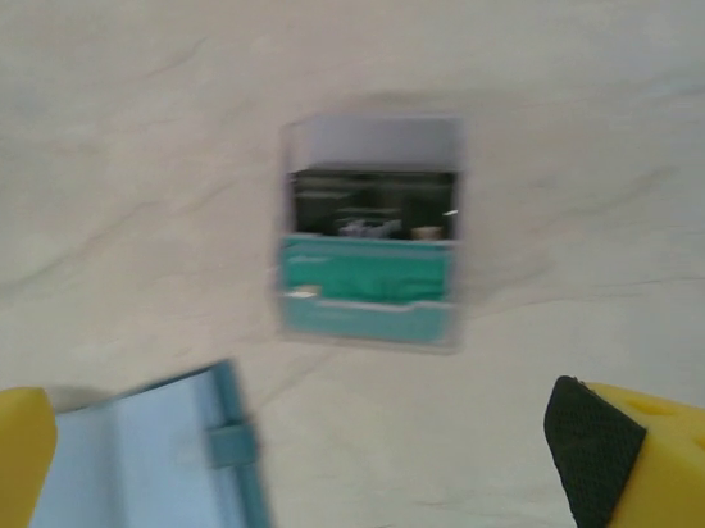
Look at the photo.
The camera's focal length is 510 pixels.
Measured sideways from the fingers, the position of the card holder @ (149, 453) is 9cm to the left.
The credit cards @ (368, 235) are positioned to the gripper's right.
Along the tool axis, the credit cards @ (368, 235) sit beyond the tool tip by 18cm.
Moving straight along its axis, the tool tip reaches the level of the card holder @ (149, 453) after 14cm.
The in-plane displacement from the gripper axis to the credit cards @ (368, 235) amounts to 4cm to the right and 6cm down.
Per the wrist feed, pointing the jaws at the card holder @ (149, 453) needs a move down.
